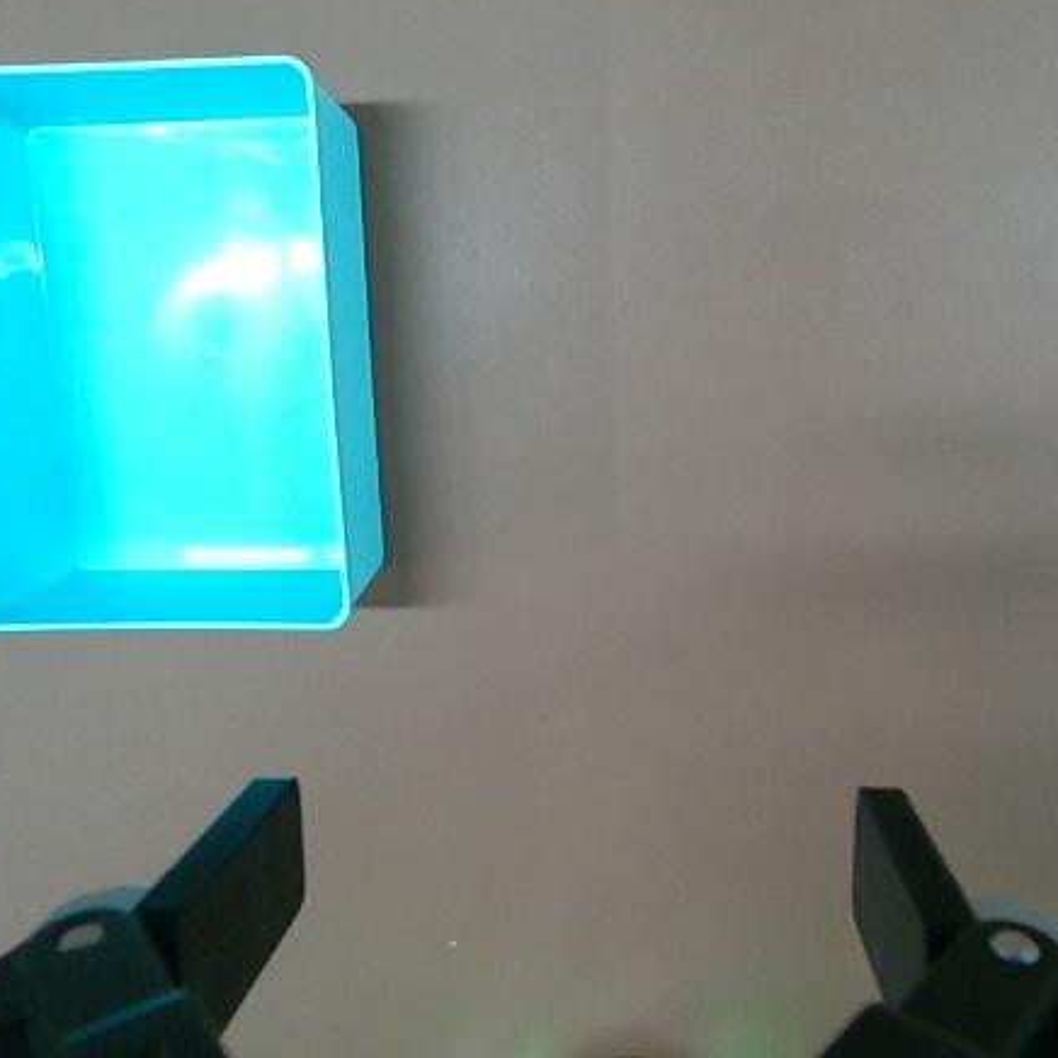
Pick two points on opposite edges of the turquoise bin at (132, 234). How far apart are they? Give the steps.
True span ≈ 32.6 cm
Edge pixels: (117, 65), (152, 627)
Apparent span = √((152 − 117)² + (627 − 65)²) = 563 px
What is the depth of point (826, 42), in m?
0.583
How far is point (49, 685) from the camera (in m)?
0.677
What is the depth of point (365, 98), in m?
0.599
